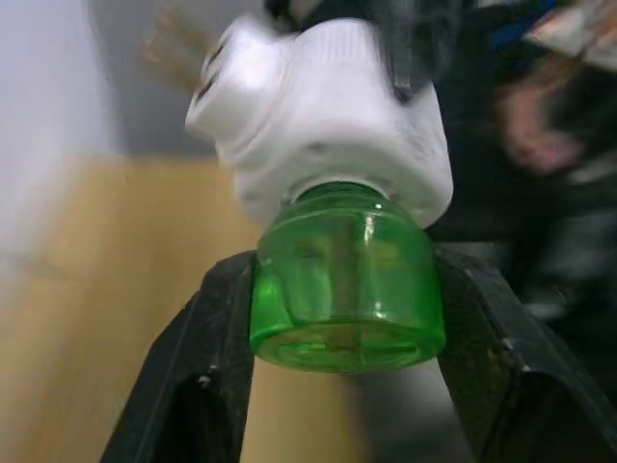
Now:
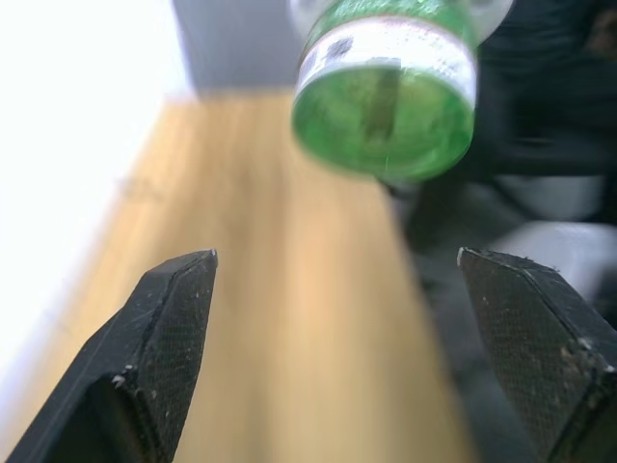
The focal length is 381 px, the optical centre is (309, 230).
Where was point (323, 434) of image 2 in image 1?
out of view
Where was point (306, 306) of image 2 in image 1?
hidden
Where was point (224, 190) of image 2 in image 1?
[113, 240]
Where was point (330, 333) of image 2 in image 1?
hidden
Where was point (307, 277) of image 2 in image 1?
hidden
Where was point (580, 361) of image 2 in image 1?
on the gripper
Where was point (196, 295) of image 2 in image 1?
on the gripper
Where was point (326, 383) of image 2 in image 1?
out of view
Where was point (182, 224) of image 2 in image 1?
[56, 278]
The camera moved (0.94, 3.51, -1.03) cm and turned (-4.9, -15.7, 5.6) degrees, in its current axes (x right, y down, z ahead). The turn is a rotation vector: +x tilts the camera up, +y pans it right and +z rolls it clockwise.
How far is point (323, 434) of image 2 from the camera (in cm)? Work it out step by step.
Same point in image 1: out of view, so can't triangulate
Depth ≈ 25.3 cm
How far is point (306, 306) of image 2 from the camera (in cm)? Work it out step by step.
Same point in image 1: hidden, so can't triangulate
Depth ≈ 32.0 cm
